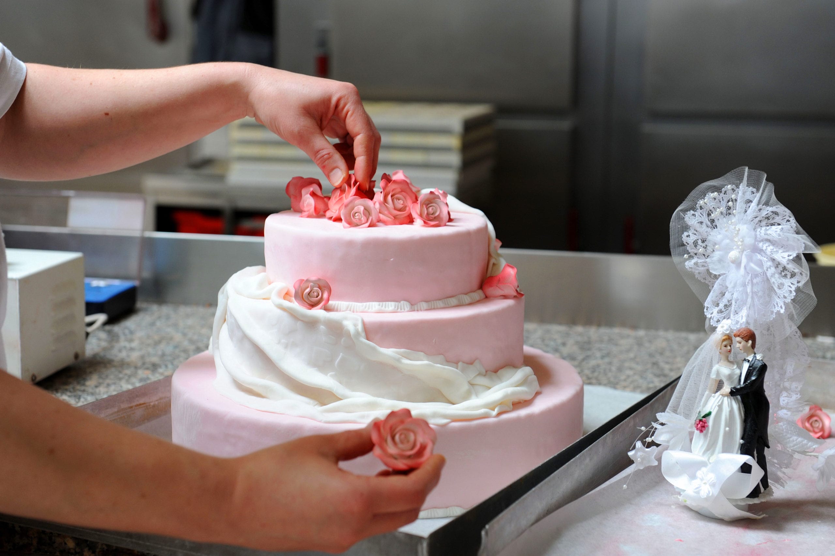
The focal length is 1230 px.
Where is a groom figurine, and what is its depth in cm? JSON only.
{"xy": [753, 405], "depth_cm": 83.5}
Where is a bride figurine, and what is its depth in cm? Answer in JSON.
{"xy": [721, 409], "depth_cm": 83.7}
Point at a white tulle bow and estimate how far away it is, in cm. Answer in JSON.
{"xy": [743, 250], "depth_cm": 84.2}
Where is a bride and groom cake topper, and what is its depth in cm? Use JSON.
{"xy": [736, 407], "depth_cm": 83.5}
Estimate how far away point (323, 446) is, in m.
0.675
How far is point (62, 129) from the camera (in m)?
0.984
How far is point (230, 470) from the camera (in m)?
0.647
